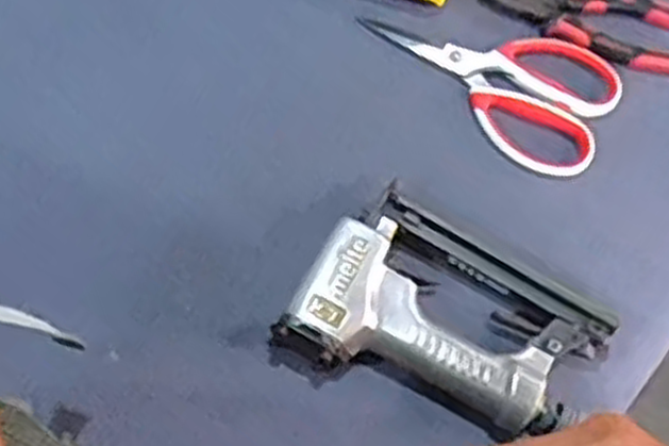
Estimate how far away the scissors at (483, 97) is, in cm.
61.4
